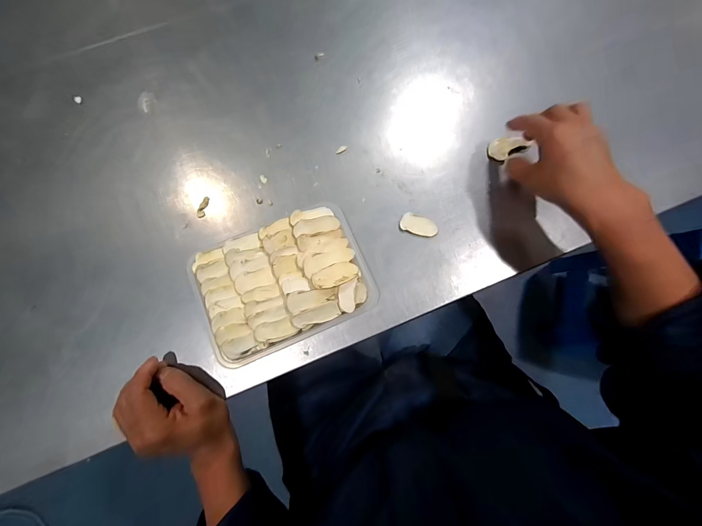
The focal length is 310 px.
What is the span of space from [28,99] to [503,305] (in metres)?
1.241

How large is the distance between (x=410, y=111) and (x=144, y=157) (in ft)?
1.281

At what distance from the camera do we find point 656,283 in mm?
271

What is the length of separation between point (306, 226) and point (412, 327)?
9.20 inches

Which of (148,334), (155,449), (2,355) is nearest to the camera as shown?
(155,449)

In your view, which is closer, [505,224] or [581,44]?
[505,224]

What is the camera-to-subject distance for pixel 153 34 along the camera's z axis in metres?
0.438

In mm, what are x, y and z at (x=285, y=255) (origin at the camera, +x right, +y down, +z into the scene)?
(-72, -8, 344)

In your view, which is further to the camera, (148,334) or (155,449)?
(148,334)

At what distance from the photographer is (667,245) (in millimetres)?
274

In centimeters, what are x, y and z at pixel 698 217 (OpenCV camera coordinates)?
(125.7, -16.6, 113.3)

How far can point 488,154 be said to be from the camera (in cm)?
39.9

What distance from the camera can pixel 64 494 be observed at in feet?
2.997

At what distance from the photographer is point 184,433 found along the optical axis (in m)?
0.298

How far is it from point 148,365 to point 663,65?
72.8 cm

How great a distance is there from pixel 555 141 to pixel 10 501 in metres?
1.360

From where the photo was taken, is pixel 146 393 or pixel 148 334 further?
pixel 148 334

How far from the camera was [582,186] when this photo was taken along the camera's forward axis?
0.284 metres

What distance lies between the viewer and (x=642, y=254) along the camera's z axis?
0.889ft

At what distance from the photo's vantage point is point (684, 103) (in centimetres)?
41.7

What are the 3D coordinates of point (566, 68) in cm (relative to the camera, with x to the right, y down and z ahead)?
(30.8, -27.7, 44.7)

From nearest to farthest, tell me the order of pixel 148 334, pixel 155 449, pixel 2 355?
pixel 155 449 < pixel 148 334 < pixel 2 355

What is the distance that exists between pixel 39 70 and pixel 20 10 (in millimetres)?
107
